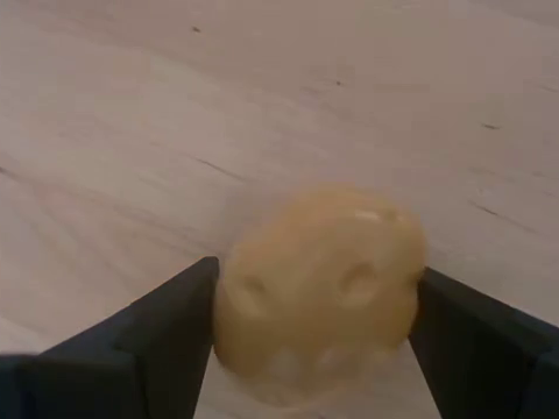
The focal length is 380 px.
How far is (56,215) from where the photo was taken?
0.384ft

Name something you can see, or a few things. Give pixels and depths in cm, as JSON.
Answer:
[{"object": "tan toy potato", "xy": [318, 285], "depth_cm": 8.4}]

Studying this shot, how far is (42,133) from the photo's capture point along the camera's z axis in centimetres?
11.8

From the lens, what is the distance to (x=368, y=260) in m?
0.09

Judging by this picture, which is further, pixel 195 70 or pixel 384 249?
pixel 195 70

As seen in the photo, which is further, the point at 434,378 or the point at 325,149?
the point at 325,149

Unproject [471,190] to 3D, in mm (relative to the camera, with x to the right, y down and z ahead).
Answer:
(56, -6, 109)

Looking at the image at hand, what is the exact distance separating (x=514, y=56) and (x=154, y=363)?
0.12 m

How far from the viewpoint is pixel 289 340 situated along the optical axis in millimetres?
85

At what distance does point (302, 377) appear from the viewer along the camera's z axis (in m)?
0.09

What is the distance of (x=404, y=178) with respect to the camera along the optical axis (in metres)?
0.11

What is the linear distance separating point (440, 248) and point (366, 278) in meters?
0.04

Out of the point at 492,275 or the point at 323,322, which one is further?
the point at 492,275

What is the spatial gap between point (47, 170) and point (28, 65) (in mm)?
34

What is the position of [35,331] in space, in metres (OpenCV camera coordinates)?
(-0.075, 0.038, 0.116)

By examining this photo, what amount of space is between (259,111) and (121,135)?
43mm

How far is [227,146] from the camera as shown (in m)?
0.11

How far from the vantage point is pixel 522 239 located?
108 mm
